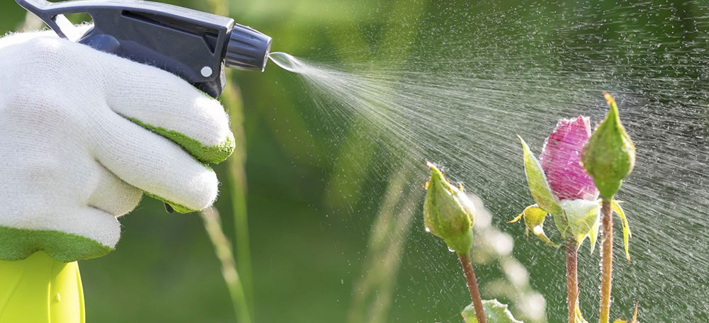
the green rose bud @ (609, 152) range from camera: 46.9 centimeters
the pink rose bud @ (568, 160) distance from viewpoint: 51.2 centimeters
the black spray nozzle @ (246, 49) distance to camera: 59.7 centimeters
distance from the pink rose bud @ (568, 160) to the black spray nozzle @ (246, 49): 18.3 centimeters
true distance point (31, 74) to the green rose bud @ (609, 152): 27.5 centimeters
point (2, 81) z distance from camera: 55.4 centimeters
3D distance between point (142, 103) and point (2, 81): 6.7 centimeters
